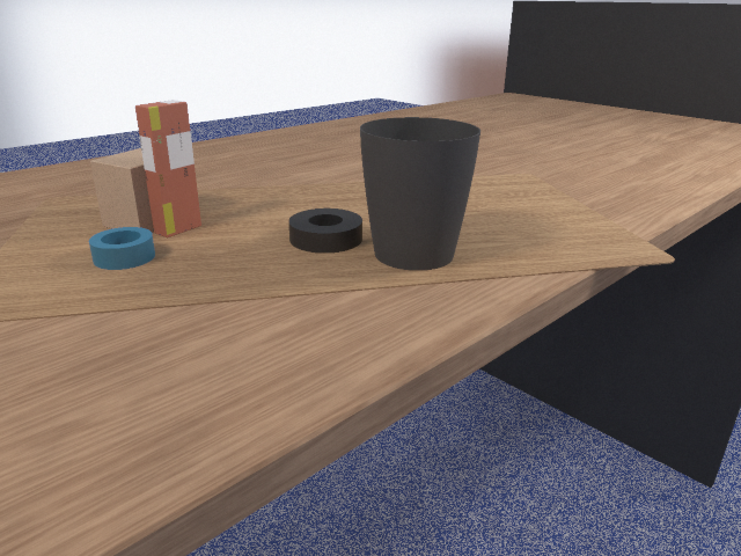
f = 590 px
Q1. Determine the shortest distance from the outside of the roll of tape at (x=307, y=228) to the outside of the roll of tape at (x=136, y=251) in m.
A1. around 0.119 m

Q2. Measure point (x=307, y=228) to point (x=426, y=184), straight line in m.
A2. around 0.128 m

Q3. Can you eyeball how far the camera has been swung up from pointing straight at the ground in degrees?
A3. around 65 deg

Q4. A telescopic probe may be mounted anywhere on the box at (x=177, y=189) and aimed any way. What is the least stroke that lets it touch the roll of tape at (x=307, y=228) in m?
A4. around 0.094 m

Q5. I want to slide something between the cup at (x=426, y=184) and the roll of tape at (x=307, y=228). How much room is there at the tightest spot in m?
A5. around 0.015 m

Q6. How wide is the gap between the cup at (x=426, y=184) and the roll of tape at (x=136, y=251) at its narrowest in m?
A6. around 0.187 m

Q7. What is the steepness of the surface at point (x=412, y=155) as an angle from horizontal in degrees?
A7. around 87 deg

